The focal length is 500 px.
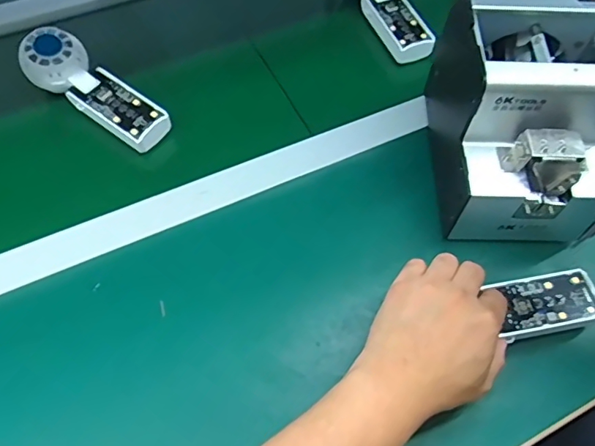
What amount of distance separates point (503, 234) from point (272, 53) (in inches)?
16.28

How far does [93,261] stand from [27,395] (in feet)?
0.375

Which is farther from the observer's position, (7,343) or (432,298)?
(7,343)

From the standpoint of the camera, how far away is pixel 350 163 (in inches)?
19.39

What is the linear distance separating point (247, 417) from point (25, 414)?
0.552 ft

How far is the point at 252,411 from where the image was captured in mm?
403

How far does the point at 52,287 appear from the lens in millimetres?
432

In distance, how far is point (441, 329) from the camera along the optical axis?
33.5 cm

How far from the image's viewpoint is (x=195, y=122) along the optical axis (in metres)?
0.648

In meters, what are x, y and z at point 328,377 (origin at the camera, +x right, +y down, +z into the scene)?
(0.025, 0.126, 0.408)

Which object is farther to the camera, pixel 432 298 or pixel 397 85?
pixel 397 85

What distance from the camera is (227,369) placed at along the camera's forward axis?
0.417 meters

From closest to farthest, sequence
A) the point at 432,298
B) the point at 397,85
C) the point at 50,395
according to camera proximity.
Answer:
the point at 432,298
the point at 50,395
the point at 397,85

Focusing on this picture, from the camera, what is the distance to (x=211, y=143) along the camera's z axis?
645 millimetres

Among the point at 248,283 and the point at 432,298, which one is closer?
the point at 432,298

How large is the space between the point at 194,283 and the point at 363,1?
40.4 centimetres

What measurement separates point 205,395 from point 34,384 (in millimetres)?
132

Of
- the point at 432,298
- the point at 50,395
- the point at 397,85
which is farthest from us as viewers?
the point at 397,85

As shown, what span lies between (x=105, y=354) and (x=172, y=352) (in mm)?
53

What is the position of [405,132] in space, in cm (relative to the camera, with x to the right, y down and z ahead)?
(11.4, -9.6, 53.0)

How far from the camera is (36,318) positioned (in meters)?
0.421

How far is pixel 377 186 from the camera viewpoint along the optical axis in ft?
1.616

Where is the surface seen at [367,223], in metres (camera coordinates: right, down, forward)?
(0.066, 0.000, 0.473)
